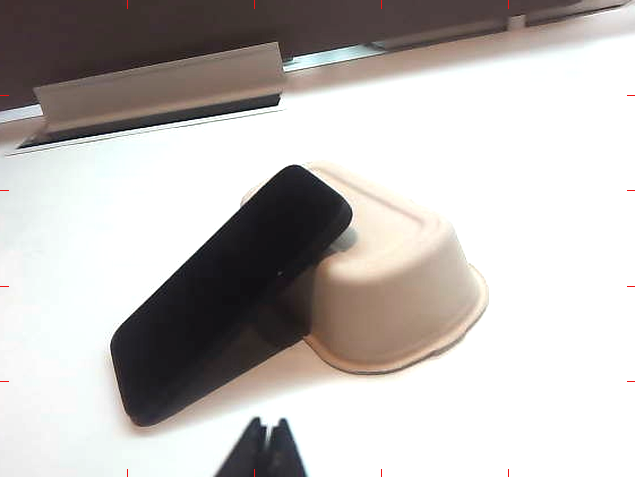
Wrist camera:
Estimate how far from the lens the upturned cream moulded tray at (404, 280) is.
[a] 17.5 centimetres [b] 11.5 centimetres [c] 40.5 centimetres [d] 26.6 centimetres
[d]
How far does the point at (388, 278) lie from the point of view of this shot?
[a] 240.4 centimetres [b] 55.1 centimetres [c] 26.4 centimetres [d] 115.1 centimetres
[c]
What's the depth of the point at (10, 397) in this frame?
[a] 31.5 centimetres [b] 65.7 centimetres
[a]
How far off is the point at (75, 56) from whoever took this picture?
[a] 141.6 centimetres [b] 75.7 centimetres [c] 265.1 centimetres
[b]
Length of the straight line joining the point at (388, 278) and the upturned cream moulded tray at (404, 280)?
0.9 centimetres
